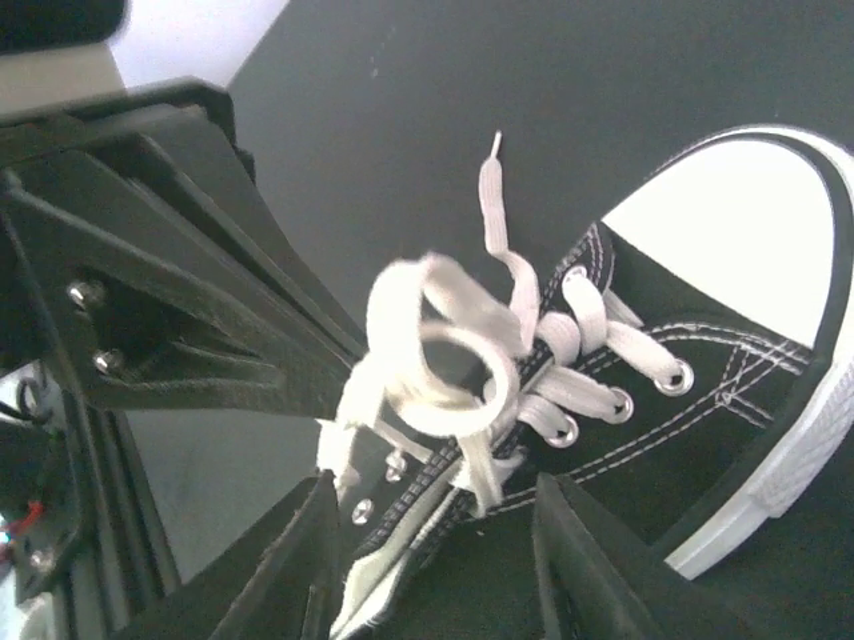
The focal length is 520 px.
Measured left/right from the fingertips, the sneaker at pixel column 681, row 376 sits 0.063m right.
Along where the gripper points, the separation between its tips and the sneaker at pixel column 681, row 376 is 0.043m.
